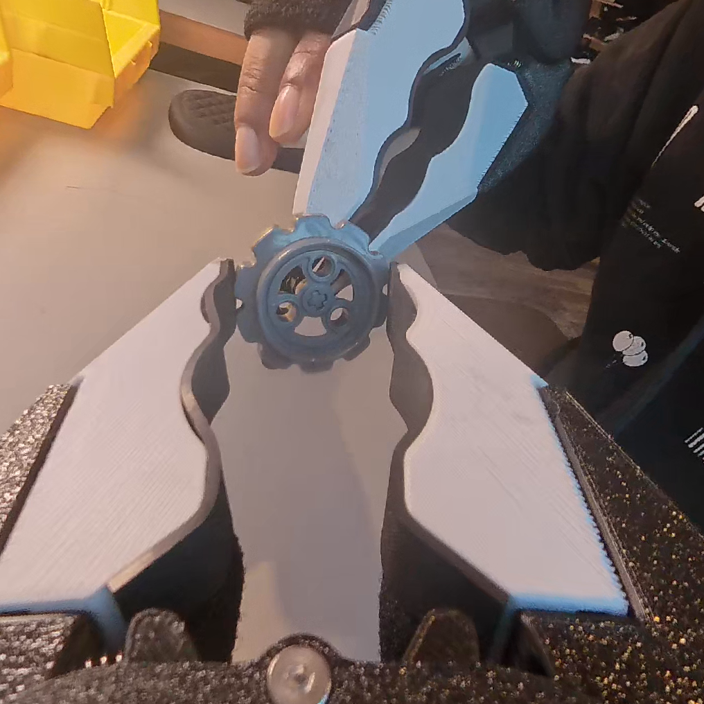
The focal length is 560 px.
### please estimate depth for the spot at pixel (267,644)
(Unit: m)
The depth is 0.200 m.

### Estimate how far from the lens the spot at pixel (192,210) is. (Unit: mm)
406 mm.

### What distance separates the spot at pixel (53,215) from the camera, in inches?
Looks like 13.5 in.

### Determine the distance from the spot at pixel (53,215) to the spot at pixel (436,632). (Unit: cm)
~36.6 cm

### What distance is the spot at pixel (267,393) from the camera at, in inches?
The depth is 11.5 in.

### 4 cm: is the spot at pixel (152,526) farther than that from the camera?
Yes

